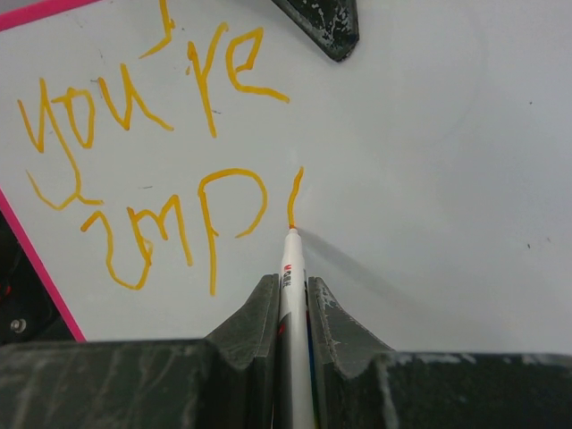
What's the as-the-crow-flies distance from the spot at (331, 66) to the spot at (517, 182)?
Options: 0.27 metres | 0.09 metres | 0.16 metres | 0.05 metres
0.09 metres
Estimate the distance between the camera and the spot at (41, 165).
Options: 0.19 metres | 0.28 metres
0.19 metres
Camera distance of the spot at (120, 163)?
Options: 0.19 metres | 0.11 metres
0.19 metres
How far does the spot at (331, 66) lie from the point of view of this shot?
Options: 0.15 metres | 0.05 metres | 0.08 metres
0.15 metres
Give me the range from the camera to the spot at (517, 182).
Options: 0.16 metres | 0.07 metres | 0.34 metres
0.16 metres
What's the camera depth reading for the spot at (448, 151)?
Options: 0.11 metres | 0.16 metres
0.16 metres
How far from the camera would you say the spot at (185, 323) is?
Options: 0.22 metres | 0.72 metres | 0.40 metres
0.22 metres
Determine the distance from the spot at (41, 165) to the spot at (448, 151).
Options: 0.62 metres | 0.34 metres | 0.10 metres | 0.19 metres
0.19 metres
